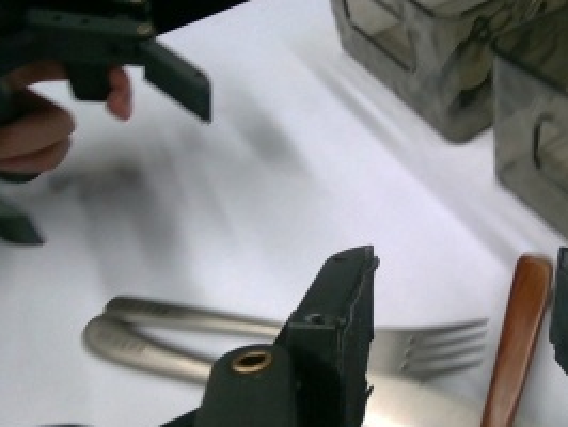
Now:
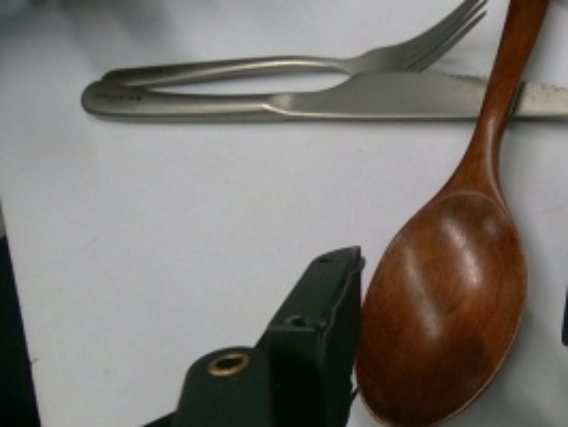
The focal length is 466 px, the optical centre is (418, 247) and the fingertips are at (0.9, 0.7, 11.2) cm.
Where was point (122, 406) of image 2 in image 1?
out of view
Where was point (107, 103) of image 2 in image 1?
[110, 344]
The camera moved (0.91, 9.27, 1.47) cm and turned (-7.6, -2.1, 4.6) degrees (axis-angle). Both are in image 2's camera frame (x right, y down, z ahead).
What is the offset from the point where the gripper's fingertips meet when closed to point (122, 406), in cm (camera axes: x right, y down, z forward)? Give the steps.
Match in image 1: out of view, so can't triangulate
Depth by eye ≈ 13.7 cm
Right of the camera = (x − centre x) × depth ÷ focal length = (122 − 418) × 13.7 ÷ 466 = -8.7 cm
Down from the camera = (y − centre y) × depth ÷ focal length = (406 − 247) × 13.7 ÷ 466 = 4.7 cm
Offset = (right, down, depth) − fingertips = (-8.7, 4.7, 13.7) − (0.9, 0.7, 11.2) = (-9.6, 4.0, 2.5) cm
If I closed now, would that point be between the fingertips? no
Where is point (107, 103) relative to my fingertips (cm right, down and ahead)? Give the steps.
Match in image 1: (110, 344)
Lens distortion: small
Without the rotation = (110, 344) rotated by (7.6, 2.1, -4.6) degrees = (146, 302)
Disparity in y = 302 − 103 = 199 px
Pixels from centre = 302 − 247 = 55 px
Depth = (focal length × move down − pixels from centre × move ahead) ÷ disparity = (466 × 9.27 − 55 × 1.47) ÷ 199 = (4319.82 − 80.85) ÷ 199 = 4238.97 ÷ 199 = 21.3 cm
Right of the camera = (x − centre x) × depth ÷ focal length = (107 − 418) × 21.3 ÷ 466 = -14.2 cm
Down from the camera = (y − centre y) × depth ÷ focal length = (103 − 247) × 21.3 ÷ 466 = -6.6 cm
Offset = (right, down, depth) − fingertips = (-14.2, -6.6, 21.3) − (0.9, 0.7, 11.2) = (-15.1, -7.3, 10.1) cm
If I closed now, would that point be between the fingertips? no
